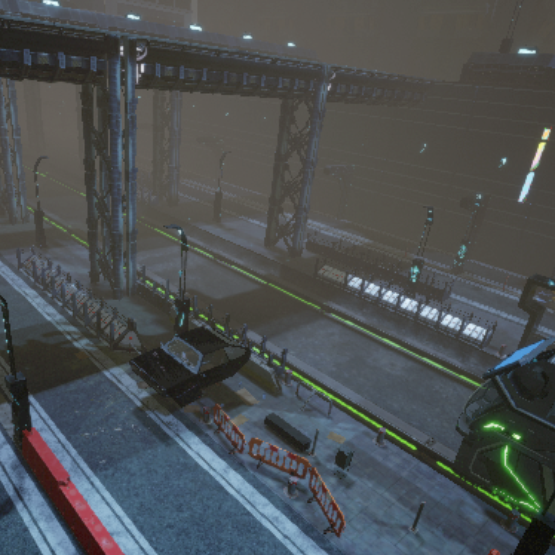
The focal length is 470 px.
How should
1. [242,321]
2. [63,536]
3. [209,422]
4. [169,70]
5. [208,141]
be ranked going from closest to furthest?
[63,536], [209,422], [169,70], [242,321], [208,141]

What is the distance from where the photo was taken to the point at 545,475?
1397 cm

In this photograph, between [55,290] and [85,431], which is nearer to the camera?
[85,431]

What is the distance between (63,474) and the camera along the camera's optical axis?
1188 centimetres

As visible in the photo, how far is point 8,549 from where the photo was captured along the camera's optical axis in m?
10.5

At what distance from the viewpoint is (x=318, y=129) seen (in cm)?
3130

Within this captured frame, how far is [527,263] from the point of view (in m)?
36.7

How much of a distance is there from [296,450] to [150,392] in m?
5.87

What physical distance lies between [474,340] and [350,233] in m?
18.7

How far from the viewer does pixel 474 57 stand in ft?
124

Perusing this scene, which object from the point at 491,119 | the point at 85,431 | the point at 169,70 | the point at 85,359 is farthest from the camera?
the point at 491,119

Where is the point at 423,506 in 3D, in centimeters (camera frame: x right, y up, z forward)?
(393, -629, 1291)

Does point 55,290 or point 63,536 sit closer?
point 63,536

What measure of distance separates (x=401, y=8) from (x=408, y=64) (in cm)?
591

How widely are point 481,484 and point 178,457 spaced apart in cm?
969

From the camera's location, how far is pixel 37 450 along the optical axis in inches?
493

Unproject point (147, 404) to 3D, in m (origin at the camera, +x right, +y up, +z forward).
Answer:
(-4.78, -4.67, 16.61)

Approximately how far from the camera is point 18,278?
82.3 feet

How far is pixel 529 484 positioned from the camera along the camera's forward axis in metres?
14.3

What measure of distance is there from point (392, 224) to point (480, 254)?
7768 millimetres

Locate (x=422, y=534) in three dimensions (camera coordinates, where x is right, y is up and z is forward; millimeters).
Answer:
(3995, -7235, 13146)

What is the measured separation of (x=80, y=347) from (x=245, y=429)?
837cm
